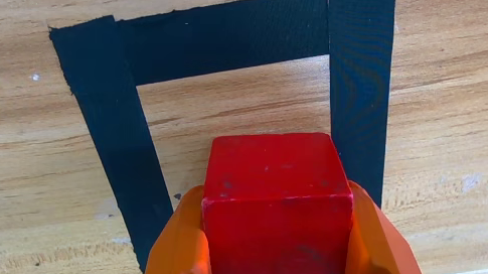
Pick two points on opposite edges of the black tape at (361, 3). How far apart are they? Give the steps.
Actual span ≈ 2.0 cm
Edges: (330, 91), (388, 91)
Apparent span = 388 − 330 = 58 px
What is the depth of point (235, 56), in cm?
12.3
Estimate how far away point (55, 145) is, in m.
0.14
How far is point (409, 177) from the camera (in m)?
0.15
